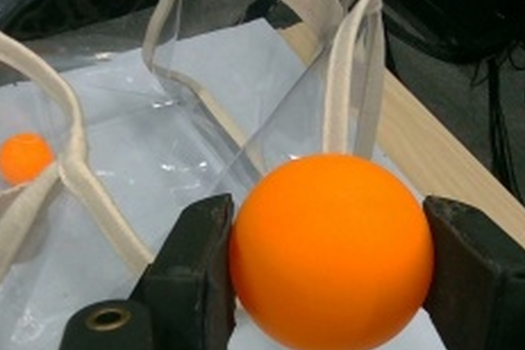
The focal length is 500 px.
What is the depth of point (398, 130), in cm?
47.7
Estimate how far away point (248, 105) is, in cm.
43.7
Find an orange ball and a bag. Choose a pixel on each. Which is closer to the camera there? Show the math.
Orange ball: pixel (26, 155), depth ≈ 32.9 cm
Bag: pixel (169, 119), depth ≈ 41.4 cm
Compare the depths: 32.9 < 41.4
Answer: orange ball
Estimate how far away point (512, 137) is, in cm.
140.8
